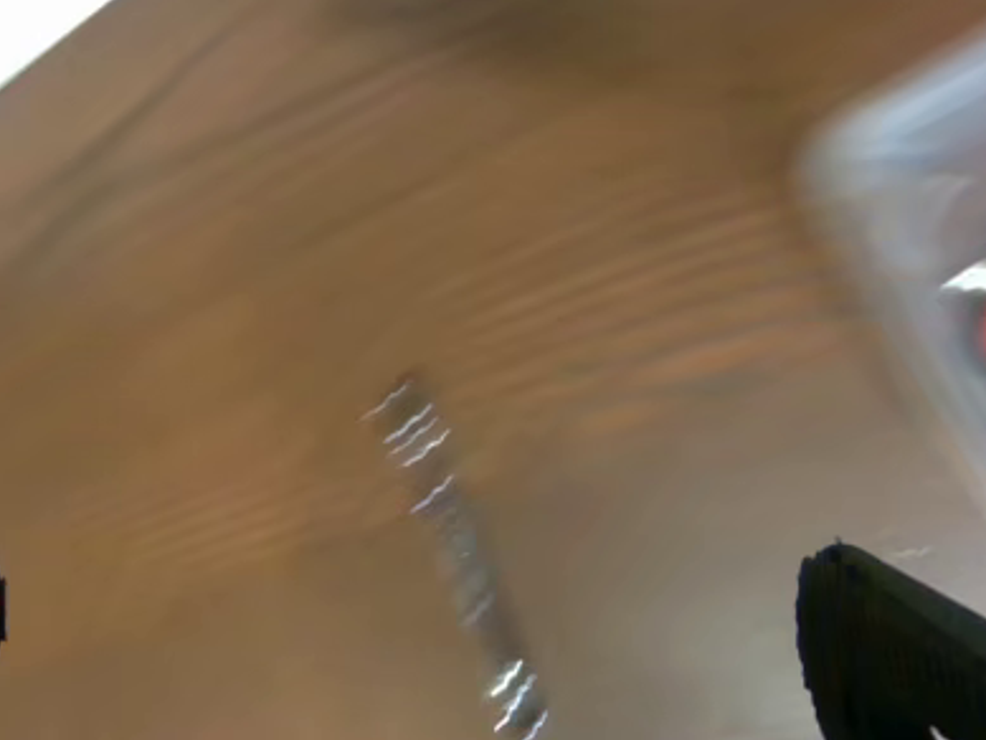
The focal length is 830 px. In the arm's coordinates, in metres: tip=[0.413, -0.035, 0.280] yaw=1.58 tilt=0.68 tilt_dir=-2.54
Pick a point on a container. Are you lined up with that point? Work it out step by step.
Container: at (944, 165)
Where the gripper would land if it went straight down: (668, 428)
Gap right in the image: about 0.108 m
Gap up in the image: about 0.108 m
Image right, in the arm's axes = (cos(yaw), sin(yaw)) = (cos(1.58), sin(1.58)) = (-0.009, 1.000)
Image up, in the arm's axes = (-sin(yaw), cos(yaw)) = (-1.000, -0.009)
Move = gap right * image right + gap up * image up = 0.108 * (-0.009, 1.000) + 0.108 * (-1.000, -0.009) = (-0.109, 0.107) m
Target = tip + move = (0.413, -0.035) + (-0.109, 0.107) = (0.304, 0.072) m
Length of the move = sqrt((-0.109)^2 + 0.107^2) = 0.153 m
Lined up (within 0.02 m)? 0.153 >= 0.02, so no
